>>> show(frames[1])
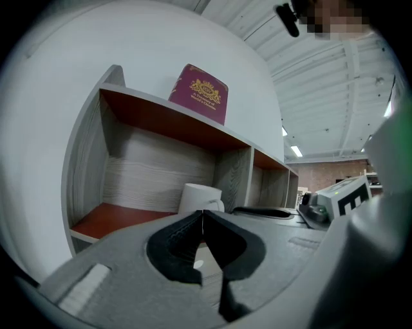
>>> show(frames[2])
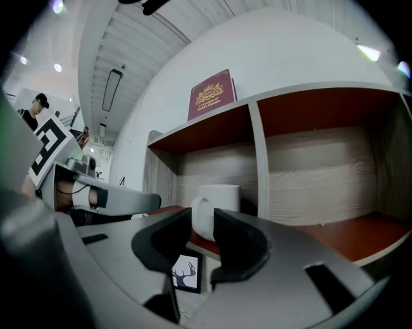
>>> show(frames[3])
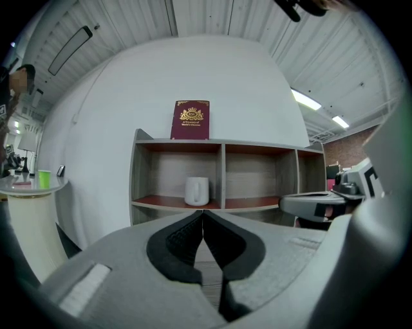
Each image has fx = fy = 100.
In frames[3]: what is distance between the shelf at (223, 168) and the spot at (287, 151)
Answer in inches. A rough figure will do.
Around 12 inches.

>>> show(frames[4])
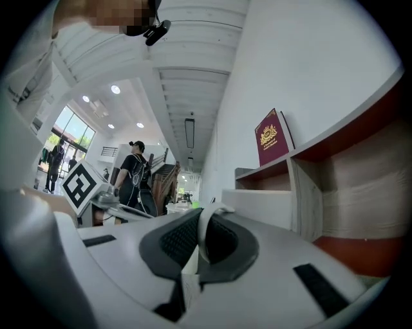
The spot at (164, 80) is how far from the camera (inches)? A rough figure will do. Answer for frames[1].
I'd say 9 inches.

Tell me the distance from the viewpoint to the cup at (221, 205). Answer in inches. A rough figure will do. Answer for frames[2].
It's roughly 5 inches from the lens.

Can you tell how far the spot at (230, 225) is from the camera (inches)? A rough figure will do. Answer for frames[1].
Its depth is about 3 inches.

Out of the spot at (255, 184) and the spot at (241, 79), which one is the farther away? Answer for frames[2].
The spot at (241, 79) is the farther one.

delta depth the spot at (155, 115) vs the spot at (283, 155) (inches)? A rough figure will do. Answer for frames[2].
The gap is 19 inches.

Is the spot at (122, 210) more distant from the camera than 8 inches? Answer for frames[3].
Yes

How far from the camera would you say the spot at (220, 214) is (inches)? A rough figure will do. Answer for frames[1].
It's roughly 4 inches from the lens.

